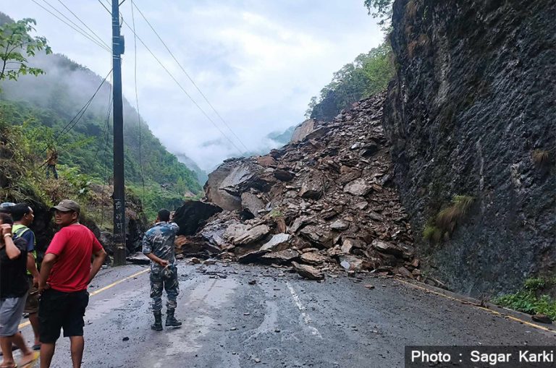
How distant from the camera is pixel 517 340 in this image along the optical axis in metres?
4.72

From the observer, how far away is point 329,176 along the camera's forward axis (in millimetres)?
19891

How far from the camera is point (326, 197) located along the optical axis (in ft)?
58.6

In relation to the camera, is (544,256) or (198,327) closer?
(198,327)

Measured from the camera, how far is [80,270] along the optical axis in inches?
127

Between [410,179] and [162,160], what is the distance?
2559 inches

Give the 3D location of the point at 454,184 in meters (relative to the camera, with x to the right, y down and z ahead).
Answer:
(5.76, 0.00, 10.59)

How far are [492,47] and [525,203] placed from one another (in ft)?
15.2

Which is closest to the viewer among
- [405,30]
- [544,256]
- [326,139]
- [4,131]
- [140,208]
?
[544,256]

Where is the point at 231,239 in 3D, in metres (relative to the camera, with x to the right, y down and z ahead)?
(-2.30, 2.75, 15.98)

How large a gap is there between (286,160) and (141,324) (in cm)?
2083

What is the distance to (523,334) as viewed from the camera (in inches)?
198

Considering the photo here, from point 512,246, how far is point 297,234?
851 cm

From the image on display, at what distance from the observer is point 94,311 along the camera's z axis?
5.79 meters

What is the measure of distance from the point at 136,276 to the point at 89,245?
7.03 m

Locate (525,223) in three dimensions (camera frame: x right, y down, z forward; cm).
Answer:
(551, 88, 720)

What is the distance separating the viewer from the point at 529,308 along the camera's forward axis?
642cm

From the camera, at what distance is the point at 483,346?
442cm

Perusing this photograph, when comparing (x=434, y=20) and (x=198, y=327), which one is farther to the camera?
(x=434, y=20)

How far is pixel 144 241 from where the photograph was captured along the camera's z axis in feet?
16.2

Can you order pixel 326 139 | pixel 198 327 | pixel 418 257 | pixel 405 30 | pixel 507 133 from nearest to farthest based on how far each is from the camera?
1. pixel 198 327
2. pixel 507 133
3. pixel 418 257
4. pixel 405 30
5. pixel 326 139

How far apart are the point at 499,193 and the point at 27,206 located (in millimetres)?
9576
